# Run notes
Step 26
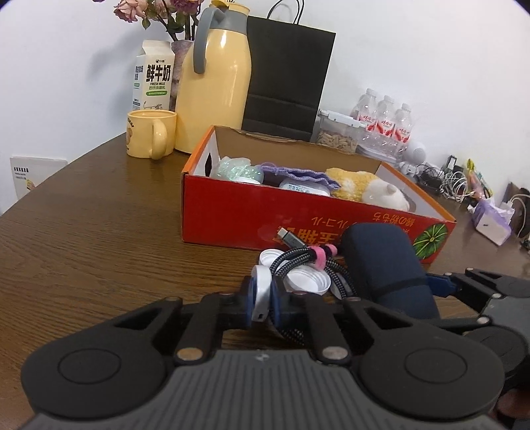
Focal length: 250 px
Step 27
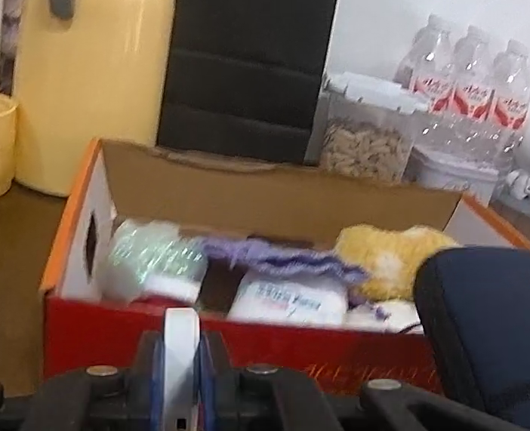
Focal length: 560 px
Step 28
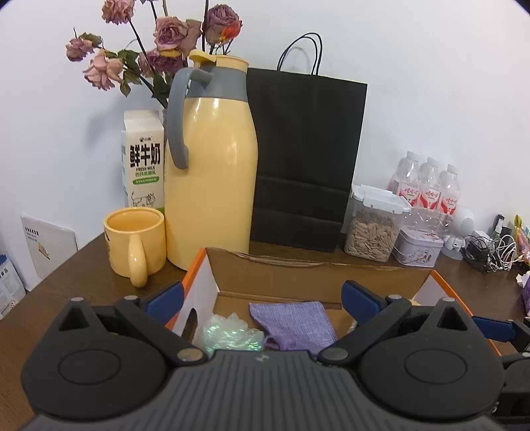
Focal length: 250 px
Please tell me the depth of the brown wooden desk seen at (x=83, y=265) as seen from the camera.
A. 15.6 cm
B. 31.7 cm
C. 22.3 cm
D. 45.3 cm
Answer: B. 31.7 cm
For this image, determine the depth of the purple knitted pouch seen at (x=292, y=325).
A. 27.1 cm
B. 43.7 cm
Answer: A. 27.1 cm
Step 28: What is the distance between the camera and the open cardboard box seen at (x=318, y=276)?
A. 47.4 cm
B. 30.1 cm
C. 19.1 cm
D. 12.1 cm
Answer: B. 30.1 cm
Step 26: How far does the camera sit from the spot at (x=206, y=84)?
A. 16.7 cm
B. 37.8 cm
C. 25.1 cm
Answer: B. 37.8 cm
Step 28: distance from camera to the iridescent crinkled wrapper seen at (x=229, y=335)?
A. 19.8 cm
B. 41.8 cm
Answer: A. 19.8 cm
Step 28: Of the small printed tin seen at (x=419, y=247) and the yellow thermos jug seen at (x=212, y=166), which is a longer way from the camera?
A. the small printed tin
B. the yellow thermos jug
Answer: A. the small printed tin
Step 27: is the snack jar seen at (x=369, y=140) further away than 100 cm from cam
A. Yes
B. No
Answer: B. No
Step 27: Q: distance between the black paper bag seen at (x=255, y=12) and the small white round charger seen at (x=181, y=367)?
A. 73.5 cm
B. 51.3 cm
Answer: B. 51.3 cm
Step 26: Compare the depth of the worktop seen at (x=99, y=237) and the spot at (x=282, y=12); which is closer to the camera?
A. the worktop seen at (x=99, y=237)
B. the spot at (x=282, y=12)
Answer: A. the worktop seen at (x=99, y=237)
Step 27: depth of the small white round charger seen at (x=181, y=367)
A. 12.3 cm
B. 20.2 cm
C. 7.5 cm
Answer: A. 12.3 cm
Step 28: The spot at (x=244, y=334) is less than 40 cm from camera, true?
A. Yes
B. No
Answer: A. Yes
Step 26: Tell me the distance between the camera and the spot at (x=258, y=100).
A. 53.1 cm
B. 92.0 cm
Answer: A. 53.1 cm
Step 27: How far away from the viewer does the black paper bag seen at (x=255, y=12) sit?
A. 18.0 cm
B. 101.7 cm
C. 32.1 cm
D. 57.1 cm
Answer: D. 57.1 cm
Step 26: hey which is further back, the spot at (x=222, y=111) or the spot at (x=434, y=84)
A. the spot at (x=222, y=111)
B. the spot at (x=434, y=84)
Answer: B. the spot at (x=434, y=84)
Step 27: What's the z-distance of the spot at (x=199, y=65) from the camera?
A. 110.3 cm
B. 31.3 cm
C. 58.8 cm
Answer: C. 58.8 cm
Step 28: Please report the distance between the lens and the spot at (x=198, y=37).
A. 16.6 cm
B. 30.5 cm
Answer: B. 30.5 cm
